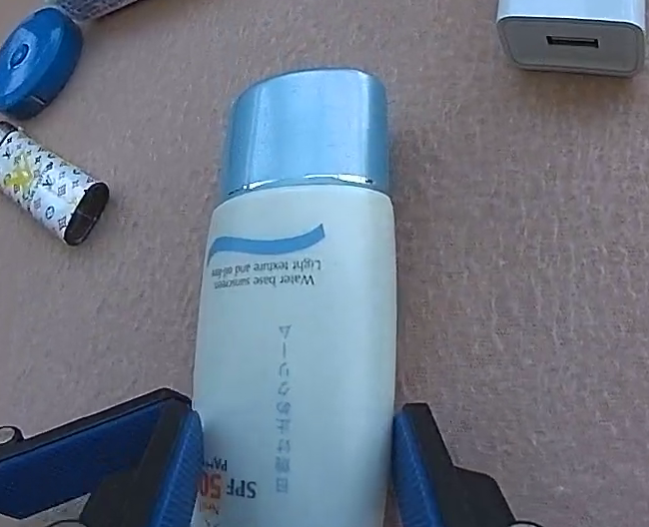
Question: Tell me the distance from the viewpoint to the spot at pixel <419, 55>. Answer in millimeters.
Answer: The camera is 155 millimeters from the spot at pixel <419, 55>.

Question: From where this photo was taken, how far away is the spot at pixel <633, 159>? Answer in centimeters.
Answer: I'd say 12.4 centimeters.

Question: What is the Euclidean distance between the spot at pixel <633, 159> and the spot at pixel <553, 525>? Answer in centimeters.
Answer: About 8.0 centimeters.

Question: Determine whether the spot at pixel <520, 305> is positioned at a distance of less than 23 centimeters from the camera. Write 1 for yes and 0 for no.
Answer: 1

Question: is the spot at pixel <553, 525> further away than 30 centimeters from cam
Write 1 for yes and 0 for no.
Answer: 0

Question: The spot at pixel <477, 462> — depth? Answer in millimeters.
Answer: 121 millimeters, roughly.

